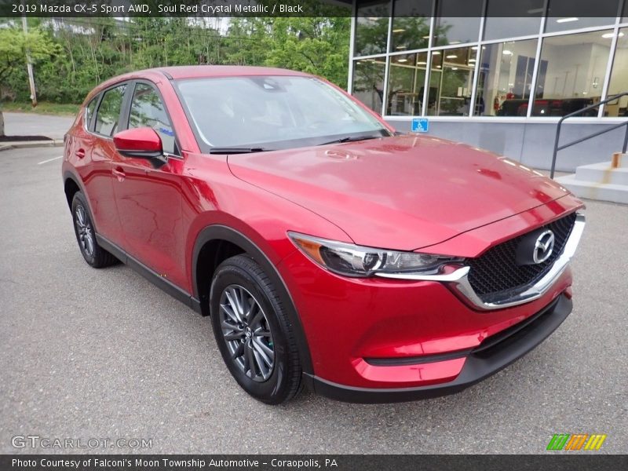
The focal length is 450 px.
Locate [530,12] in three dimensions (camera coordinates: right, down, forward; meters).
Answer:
(5.21, -5.38, 10.88)

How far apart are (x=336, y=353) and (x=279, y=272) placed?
422mm

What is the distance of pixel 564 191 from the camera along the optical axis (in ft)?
8.00

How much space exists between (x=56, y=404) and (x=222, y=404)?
91 cm

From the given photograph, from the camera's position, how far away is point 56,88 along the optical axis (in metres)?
42.7

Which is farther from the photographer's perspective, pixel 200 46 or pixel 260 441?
pixel 200 46

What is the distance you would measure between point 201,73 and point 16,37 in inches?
685

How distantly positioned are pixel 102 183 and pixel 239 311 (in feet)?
6.73

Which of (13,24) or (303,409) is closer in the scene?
(303,409)

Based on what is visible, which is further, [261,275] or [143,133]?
[143,133]

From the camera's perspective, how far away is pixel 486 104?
1195 centimetres

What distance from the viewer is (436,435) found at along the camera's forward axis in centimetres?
221

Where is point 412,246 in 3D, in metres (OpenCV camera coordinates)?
(0.38, 0.04, 1.76)

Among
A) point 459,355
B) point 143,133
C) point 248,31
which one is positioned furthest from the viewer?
point 248,31

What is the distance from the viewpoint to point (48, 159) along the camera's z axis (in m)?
13.6

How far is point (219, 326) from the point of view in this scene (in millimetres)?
2576

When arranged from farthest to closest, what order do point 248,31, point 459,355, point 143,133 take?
point 248,31 → point 143,133 → point 459,355

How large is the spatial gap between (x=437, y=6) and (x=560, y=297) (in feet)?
40.1

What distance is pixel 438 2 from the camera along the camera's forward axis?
41.3ft

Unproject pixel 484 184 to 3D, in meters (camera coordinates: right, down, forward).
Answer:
(0.83, -0.25, 2.19)

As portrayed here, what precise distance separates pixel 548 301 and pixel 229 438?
1.72 metres

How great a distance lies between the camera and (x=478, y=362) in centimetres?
194

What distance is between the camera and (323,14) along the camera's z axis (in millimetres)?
22094
